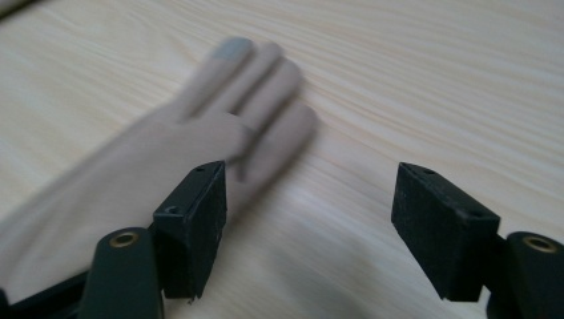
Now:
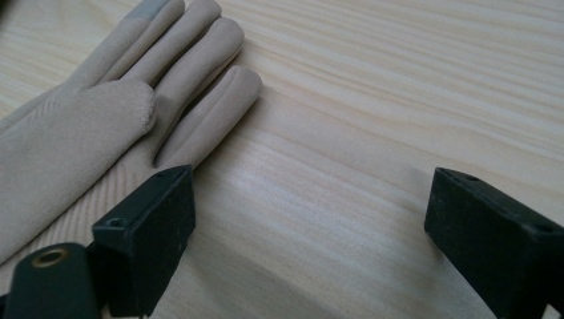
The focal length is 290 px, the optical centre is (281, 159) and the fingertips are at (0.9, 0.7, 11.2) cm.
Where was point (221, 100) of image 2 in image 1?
[285, 130]
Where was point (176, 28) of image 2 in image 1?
[250, 68]
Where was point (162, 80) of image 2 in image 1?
[240, 110]
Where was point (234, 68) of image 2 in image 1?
[295, 103]
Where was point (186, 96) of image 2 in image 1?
[259, 125]
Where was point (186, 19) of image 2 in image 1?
[258, 60]
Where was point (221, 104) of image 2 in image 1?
[286, 133]
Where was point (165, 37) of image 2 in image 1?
[242, 75]
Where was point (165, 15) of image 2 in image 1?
[239, 56]
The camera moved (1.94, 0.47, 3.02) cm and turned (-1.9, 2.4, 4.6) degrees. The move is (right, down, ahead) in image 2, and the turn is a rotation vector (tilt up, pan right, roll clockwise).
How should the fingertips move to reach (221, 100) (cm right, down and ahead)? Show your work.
Same point in image 1: (285, 130)
Lens distortion: small
Corrected for the turn = (285, 130) rotated by (1.9, -2.4, -4.6) degrees = (270, 121)
Parallax in x = 270 - 221 = 49 px
Pixels from centre = 270 - 281 = -11 px
Depth = (focal length * move right - pixels from centre * move ahead) / parallax = (290 * 1.94 - (-11) * 3.02) / 49 = (562.6 - (-33.22)) / 49 = 595.82 / 49 = 12.2 cm
Right of the camera = (x - centre x) * depth / focal length = (221 - 281) * 12.2 / 290 = -2.5 cm
Down from the camera = (y - centre y) * depth / focal length = (100 - 159) * 12.2 / 290 = -2.5 cm
From the fingertips = (right, down, depth) - fingertips = (-2.5, -2.5, 12.2) - (0.9, 0.7, 11.2) = (-3.4, -3.2, 1.0) cm
Between the fingers? no
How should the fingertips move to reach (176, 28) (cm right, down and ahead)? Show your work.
Same point in image 1: (250, 68)
Lens distortion: small
Corrected for the turn = (250, 68) rotated by (1.9, -2.4, -4.6) degrees = (230, 60)
Parallax in x = 230 - 176 = 54 px
Pixels from centre = 230 - 281 = -51 px
Depth = (focal length * move right - pixels from centre * move ahead) / parallax = (290 * 1.94 - (-51) * 3.02) / 54 = (562.6 - (-154.02)) / 54 = 716.62 / 54 = 13.3 cm
Right of the camera = (x - centre x) * depth / focal length = (176 - 281) * 13.3 / 290 = -4.8 cm
Down from the camera = (y - centre y) * depth / focal length = (28 - 159) * 13.3 / 290 = -6.0 cm
From the fingertips = (right, down, depth) - fingertips = (-4.8, -6.0, 13.3) - (0.9, 0.7, 11.2) = (-5.7, -6.7, 2.1) cm
Between the fingers? no
